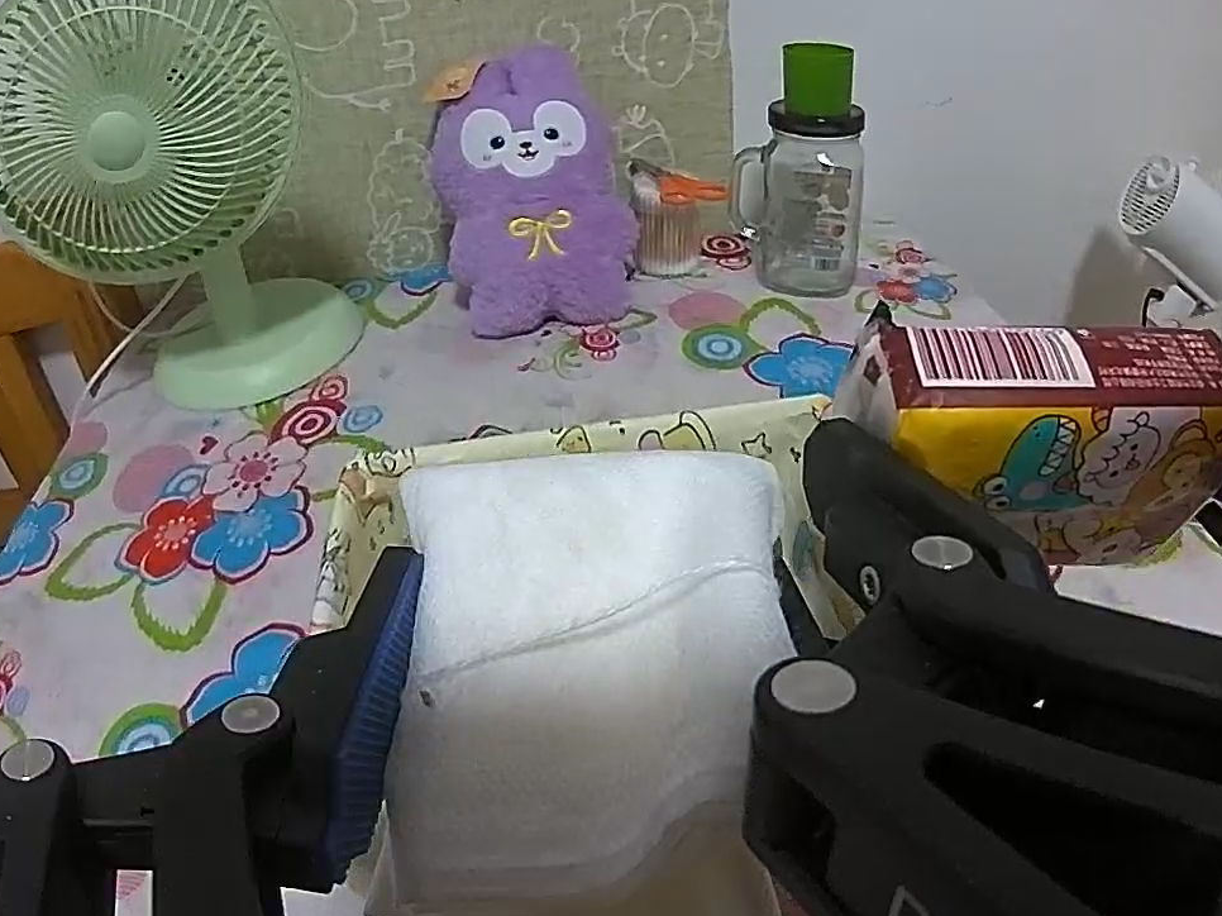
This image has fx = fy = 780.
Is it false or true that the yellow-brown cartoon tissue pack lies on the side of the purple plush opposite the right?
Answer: false
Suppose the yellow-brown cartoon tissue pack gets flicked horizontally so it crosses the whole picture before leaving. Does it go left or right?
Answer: left
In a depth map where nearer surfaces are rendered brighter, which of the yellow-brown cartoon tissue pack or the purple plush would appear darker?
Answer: the purple plush
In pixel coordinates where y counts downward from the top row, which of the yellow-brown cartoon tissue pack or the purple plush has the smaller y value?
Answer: the purple plush
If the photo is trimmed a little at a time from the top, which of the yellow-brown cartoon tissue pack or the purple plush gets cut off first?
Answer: the purple plush
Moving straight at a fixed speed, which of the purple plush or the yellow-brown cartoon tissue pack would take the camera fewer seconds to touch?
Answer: the yellow-brown cartoon tissue pack
